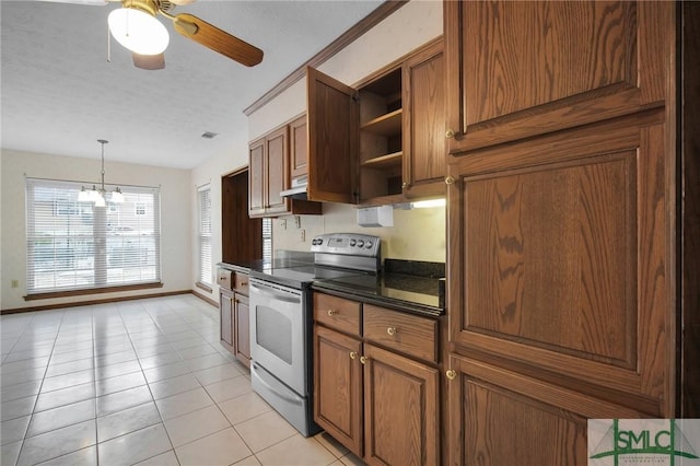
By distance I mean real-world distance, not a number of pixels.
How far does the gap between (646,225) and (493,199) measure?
1.19ft

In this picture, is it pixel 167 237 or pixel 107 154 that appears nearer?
pixel 107 154

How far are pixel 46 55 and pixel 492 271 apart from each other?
3374 millimetres

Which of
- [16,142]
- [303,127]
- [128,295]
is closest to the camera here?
[303,127]

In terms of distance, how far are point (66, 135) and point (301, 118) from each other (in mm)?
3809

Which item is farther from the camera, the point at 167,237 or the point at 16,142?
the point at 167,237

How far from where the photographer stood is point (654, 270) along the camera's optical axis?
0.70m

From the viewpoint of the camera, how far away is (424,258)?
1924mm

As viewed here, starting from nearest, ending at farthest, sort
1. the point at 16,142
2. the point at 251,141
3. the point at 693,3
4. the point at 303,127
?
the point at 693,3 → the point at 303,127 → the point at 251,141 → the point at 16,142

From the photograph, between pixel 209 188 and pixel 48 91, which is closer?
pixel 48 91

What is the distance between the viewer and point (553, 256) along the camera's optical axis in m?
0.86

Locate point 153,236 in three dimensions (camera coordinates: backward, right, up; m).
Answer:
(-6.13, -3.90, -0.08)

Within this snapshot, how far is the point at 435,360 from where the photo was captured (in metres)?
1.18

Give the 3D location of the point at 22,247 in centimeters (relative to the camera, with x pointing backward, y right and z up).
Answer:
(-491, -522, -24)

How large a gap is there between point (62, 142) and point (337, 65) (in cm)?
457

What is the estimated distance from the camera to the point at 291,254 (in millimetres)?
3197

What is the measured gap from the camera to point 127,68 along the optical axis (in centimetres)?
255

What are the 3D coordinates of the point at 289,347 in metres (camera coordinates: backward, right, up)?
(-1.97, -0.39, -0.73)

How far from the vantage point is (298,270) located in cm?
233

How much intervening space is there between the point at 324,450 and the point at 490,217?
5.34 ft

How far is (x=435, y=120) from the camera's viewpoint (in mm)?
1556

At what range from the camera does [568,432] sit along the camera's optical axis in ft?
2.76

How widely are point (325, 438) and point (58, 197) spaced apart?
20.1 feet
